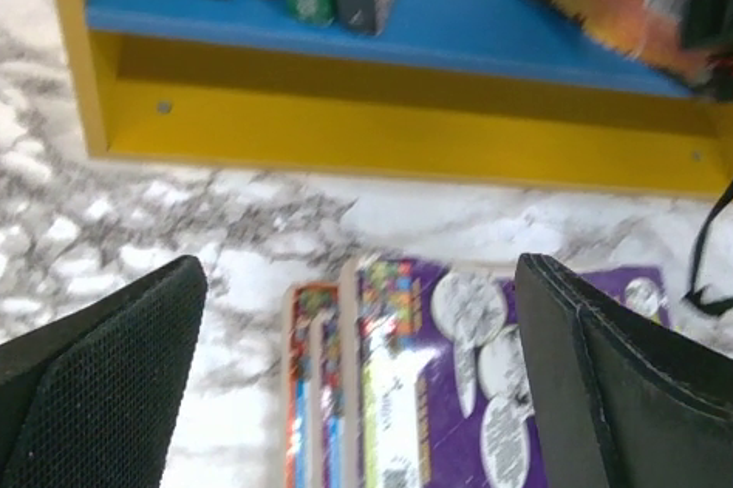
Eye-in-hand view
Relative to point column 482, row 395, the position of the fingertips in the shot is higher.
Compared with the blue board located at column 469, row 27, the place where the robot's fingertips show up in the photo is lower.
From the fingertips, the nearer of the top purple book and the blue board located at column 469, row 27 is the top purple book.
